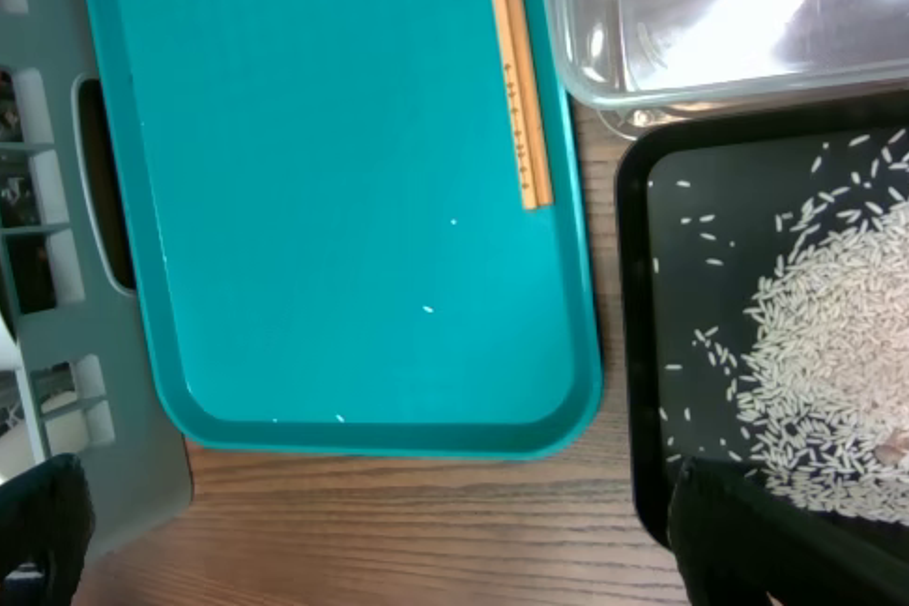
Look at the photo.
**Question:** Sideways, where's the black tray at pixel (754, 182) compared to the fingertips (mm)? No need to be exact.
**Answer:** 163 to the right

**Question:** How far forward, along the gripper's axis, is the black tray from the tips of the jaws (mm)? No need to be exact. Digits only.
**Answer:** 184

